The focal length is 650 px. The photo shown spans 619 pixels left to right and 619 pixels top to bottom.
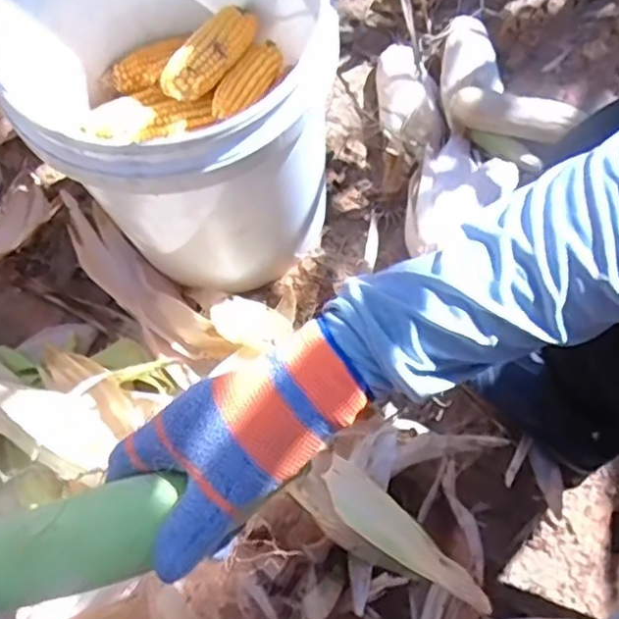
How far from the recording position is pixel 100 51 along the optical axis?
0.697 m

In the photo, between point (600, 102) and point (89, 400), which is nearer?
point (89, 400)

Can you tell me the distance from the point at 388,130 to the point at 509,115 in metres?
0.157

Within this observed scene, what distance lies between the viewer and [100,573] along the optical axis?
0.303 m

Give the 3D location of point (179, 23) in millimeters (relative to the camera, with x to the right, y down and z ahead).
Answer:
(-142, -314, 711)

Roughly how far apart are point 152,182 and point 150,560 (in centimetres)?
30.5

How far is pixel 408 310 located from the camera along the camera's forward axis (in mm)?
290

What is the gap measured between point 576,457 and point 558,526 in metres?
0.075

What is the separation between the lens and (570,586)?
2.209 feet

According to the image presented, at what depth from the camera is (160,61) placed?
71.6 cm

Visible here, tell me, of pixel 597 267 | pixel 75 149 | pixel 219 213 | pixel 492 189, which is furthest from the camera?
pixel 492 189

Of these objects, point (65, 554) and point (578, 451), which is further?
point (578, 451)

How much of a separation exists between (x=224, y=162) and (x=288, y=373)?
10.09 inches

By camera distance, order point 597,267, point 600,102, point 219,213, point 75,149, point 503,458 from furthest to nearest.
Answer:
point 600,102
point 503,458
point 219,213
point 75,149
point 597,267

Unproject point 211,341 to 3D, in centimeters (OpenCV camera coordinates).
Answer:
(-11.0, 3.6, 75.1)

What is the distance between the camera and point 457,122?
2.736 feet

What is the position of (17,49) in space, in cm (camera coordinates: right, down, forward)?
(-26.1, -23.3, 59.3)

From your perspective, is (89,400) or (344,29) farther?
(344,29)

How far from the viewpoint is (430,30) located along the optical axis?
92.8 cm

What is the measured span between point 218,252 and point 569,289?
491mm

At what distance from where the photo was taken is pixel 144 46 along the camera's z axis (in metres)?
0.721

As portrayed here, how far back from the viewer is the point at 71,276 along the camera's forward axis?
0.851 metres

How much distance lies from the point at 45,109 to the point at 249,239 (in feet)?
0.771
